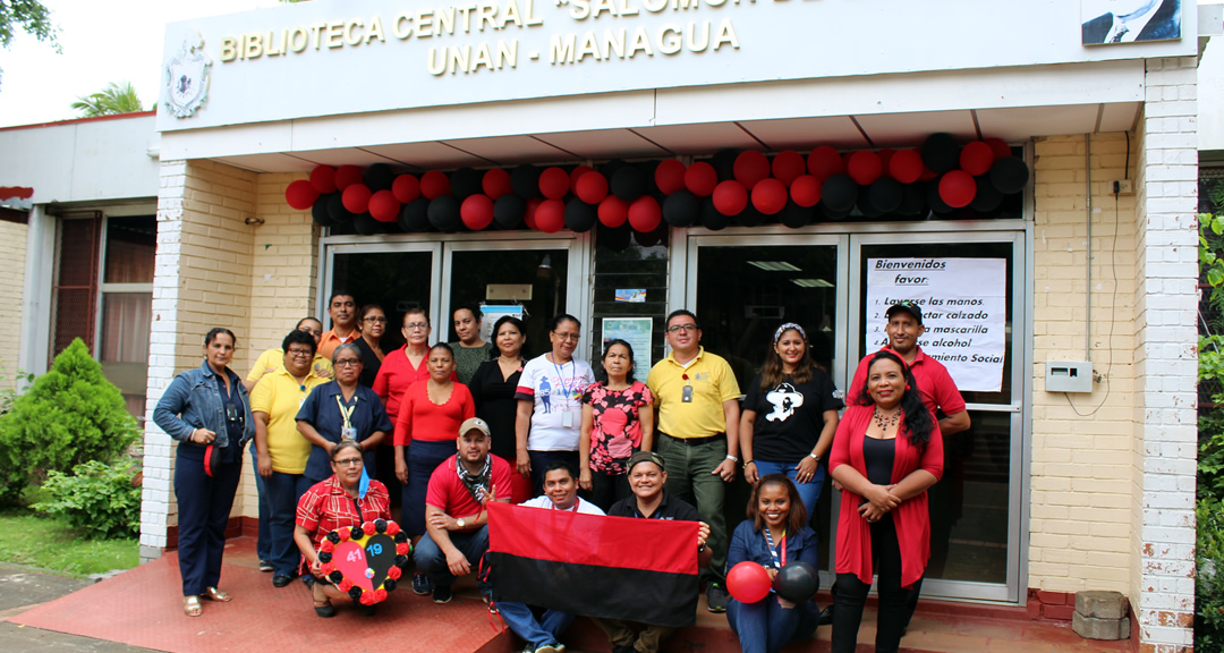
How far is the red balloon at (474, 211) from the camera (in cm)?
610.5
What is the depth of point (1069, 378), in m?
4.992
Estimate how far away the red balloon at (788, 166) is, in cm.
540.6
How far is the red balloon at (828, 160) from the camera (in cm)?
534.4
